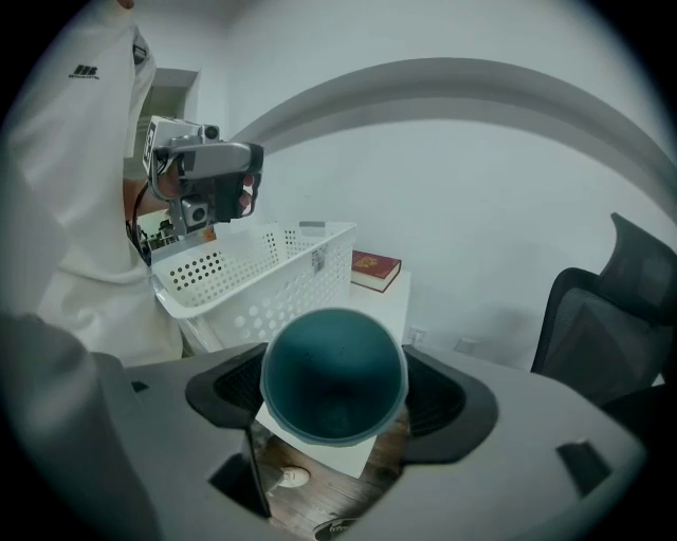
Pixel (334, 173) and pixel (422, 216) differ in depth, and the closer of them is pixel (422, 216).
The distance from the camera to pixel (463, 228) is 51.4 centimeters.
In this image, the depth of pixel (474, 192) is roughly 44.8 centimeters.
